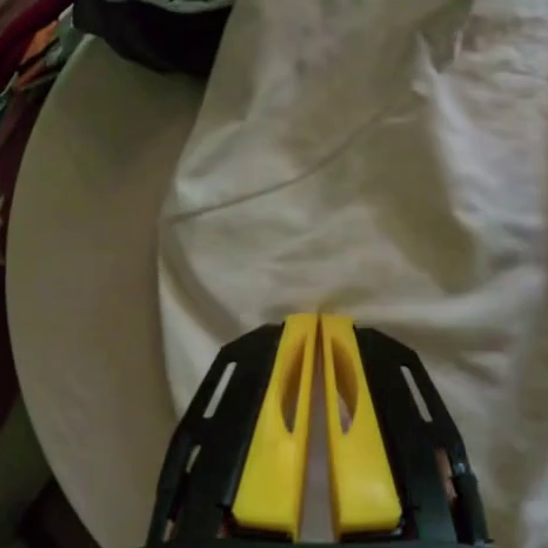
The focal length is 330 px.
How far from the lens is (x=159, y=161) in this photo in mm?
250

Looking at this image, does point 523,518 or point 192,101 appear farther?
point 192,101

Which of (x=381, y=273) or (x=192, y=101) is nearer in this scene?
(x=381, y=273)

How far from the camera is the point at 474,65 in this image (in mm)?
188

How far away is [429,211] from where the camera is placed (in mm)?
175

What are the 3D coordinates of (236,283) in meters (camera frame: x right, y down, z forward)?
(-0.022, 0.006, 0.197)

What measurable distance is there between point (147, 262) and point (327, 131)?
0.500ft

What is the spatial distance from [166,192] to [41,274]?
0.153m

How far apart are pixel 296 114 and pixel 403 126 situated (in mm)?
72

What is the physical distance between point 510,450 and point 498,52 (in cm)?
27.9

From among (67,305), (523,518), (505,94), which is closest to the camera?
(523,518)

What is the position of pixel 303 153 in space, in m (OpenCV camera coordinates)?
(0.018, -0.078, 0.208)

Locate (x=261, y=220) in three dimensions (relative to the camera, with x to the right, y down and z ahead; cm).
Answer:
(-0.8, -3.3, 20.4)

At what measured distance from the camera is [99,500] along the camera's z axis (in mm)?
207

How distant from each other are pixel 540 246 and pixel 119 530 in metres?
0.358

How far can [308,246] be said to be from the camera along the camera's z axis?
193mm

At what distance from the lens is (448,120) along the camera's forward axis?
184 mm

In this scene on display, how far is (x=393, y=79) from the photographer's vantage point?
201 millimetres

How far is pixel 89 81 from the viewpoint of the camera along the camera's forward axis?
1.050 ft

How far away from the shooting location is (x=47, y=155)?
12.34 inches

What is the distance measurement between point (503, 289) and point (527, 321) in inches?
0.89

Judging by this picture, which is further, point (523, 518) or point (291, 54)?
point (291, 54)

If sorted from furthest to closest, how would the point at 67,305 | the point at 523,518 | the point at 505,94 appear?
the point at 67,305, the point at 505,94, the point at 523,518
